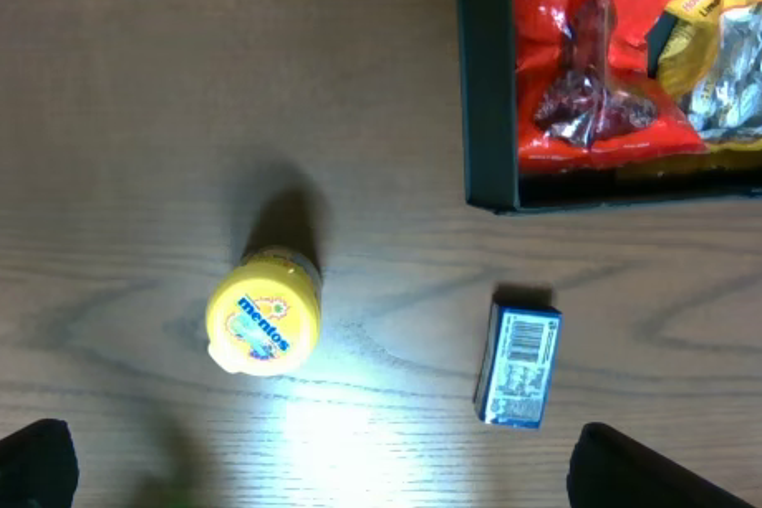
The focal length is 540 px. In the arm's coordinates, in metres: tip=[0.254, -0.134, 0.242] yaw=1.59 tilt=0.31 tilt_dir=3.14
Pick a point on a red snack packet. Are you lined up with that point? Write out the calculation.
Red snack packet: pixel (602, 121)
Going straight down, the gripper lands at: (313, 262)
Gap right in the image ≈ 0.150 m
Gap up in the image ≈ 0.079 m
Image right, in the arm's axes = (cos(yaw), sin(yaw)) = (cos(1.59), sin(1.59)) = (-0.019, 1.000)
Image up, in the arm's axes = (-sin(yaw), cos(yaw)) = (-1.000, -0.019)
Move = gap right × image right + gap up × image up = 0.150 × (-0.019, 1.000) + 0.079 × (-1.000, -0.019) = (-0.082, 0.148) m
New position = tip + move = (0.254, -0.134) + (-0.082, 0.148) = (0.172, 0.014) m
Distance to move = √((-0.082)² + 0.148²) = 0.169 m
Lined up (within 0.02 m)? 0.169 ≥ 0.02, so no
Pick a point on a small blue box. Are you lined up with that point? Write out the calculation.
Small blue box: pixel (524, 328)
Going straight down, the gripper lands at: (313, 262)
Gap right in the image ≈ 0.128 m
Gap up in the image ≈ -0.040 m
Image right, in the arm's axes = (cos(yaw), sin(yaw)) = (cos(1.59), sin(1.59)) = (-0.019, 1.000)
Image up, in the arm's axes = (-sin(yaw), cos(yaw)) = (-1.000, -0.019)
Move = gap right × image right + gap up × image up = 0.128 × (-0.019, 1.000) + (-0.040) × (-1.000, -0.019) = (0.038, 0.129) m
New position = tip + move = (0.254, -0.134) + (0.038, 0.129) = (0.292, -0.005) m
Distance to move = √(0.038² + 0.129²) = 0.134 m
Lined up (within 0.02 m)? 0.134 ≥ 0.02, so no
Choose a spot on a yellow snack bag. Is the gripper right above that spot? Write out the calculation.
Yellow snack bag: pixel (741, 5)
Going straight down, the gripper lands at: (313, 262)
Gap right in the image ≈ 0.218 m
Gap up in the image ≈ 0.138 m
Image right, in the arm's axes = (cos(yaw), sin(yaw)) = (cos(1.59), sin(1.59)) = (-0.019, 1.000)
Image up, in the arm's axes = (-sin(yaw), cos(yaw)) = (-1.000, -0.019)
Move = gap right × image right + gap up × image up = 0.218 × (-0.019, 1.000) + 0.138 × (-1.000, -0.019) = (-0.142, 0.215) m
New position = tip + move = (0.254, -0.134) + (-0.142, 0.215) = (0.112, 0.081) m
Distance to move = √((-0.142)² + 0.215²) = 0.258 m
Lined up (within 0.02 m)? 0.258 ≥ 0.02, so no
